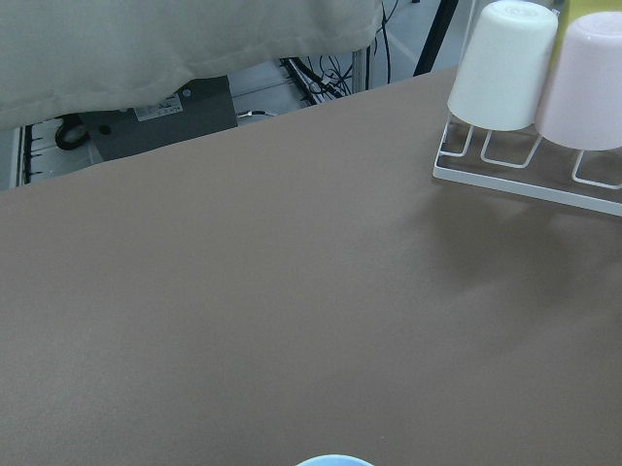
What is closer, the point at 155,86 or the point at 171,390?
the point at 171,390

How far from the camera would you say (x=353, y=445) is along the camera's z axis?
11.95 inches

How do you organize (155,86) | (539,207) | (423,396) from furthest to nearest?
1. (155,86)
2. (539,207)
3. (423,396)

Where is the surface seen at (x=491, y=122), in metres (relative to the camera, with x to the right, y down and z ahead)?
(0.148, -0.093, 0.373)

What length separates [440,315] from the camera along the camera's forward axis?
0.362 metres

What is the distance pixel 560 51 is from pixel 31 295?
1.566 feet

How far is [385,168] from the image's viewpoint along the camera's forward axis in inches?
18.71

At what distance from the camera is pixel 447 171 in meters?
0.451

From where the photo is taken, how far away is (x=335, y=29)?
109.0 cm

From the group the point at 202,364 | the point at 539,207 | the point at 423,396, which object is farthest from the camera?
the point at 539,207

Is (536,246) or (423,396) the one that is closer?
(423,396)

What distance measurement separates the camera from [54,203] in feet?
1.546

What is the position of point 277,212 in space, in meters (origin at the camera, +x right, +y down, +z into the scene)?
(-0.033, -0.023, 0.445)

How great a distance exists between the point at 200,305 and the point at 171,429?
101 mm

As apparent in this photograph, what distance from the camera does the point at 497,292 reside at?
0.372 meters

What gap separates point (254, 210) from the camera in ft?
1.469

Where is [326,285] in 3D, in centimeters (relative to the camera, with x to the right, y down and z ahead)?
(1.2, 4.3, 38.6)

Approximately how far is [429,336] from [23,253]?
1.243 ft

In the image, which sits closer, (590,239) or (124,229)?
(590,239)

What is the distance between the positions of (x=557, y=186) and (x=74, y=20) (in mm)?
937

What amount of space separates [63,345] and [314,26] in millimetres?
953

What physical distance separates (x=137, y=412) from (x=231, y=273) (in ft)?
0.434

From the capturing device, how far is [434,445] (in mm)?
301
